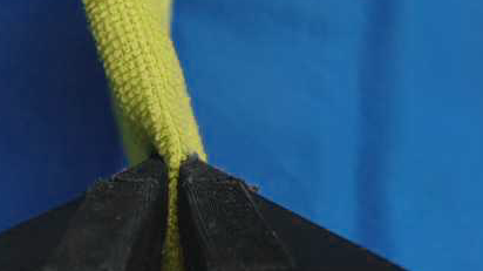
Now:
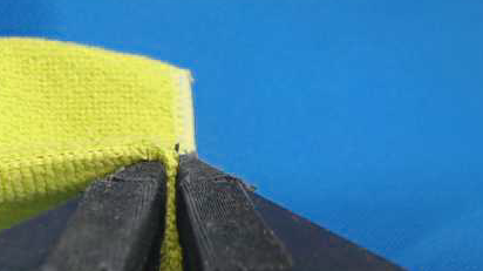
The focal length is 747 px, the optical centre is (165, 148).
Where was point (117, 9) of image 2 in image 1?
out of view
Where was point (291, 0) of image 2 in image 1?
out of view
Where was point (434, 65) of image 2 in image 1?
out of view
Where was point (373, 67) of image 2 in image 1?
out of view
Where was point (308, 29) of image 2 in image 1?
out of view
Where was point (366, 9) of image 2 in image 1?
out of view
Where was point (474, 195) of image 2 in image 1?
out of view
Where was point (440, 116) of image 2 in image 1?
out of view
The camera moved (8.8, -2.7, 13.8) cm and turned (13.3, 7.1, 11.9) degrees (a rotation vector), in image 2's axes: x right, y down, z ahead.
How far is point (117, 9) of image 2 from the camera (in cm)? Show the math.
Match in image 1: out of view, so can't triangulate
Depth by eye ≈ 25.8 cm
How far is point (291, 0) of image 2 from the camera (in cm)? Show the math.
Match in image 1: out of view, so can't triangulate
Depth by eye ≈ 27.1 cm
